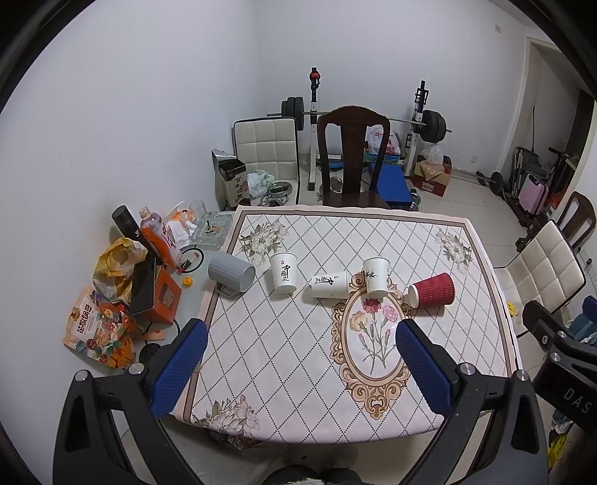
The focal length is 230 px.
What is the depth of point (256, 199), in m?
1.324
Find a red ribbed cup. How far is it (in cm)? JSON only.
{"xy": [432, 290], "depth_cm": 49.2}
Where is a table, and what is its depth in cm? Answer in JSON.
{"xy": [299, 373], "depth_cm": 45.6}
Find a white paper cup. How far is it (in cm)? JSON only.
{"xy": [329, 284], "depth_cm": 53.3}
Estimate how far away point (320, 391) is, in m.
0.427
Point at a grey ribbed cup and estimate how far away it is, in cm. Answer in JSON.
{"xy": [231, 271], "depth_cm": 54.9}
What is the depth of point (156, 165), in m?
0.662
